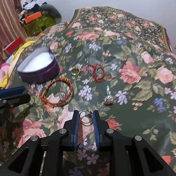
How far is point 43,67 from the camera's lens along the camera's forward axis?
0.513 feet

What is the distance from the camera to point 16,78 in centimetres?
19.4

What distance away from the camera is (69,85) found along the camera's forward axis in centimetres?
17.0

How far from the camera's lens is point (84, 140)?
11.1 centimetres

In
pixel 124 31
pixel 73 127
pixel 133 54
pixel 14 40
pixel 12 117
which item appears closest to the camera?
pixel 73 127

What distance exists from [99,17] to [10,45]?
1053 mm

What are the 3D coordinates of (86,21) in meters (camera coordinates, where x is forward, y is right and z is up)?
(0.501, -0.008, 0.446)

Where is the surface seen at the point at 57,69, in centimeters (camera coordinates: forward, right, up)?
(18.4, -6.3, 3.8)

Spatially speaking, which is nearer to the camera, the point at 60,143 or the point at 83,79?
the point at 60,143

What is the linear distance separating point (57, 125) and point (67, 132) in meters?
0.063

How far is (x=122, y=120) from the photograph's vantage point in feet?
0.366

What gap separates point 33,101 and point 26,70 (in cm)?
7.9

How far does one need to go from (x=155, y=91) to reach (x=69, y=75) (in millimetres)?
162

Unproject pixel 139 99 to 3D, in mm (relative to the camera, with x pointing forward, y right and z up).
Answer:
(124, 78, -16)

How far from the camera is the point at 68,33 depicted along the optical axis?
0.886 ft

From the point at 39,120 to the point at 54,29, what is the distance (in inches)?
43.93

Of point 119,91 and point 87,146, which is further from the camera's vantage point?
point 119,91

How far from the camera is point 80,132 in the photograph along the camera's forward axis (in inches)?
4.71

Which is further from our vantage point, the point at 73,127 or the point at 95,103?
the point at 95,103

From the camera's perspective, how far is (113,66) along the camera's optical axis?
0.612 ft

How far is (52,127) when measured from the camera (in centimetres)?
12.5

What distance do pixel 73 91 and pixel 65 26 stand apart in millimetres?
1027

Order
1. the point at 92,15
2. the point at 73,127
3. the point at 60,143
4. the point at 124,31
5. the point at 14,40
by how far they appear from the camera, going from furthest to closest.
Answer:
the point at 14,40, the point at 92,15, the point at 124,31, the point at 73,127, the point at 60,143
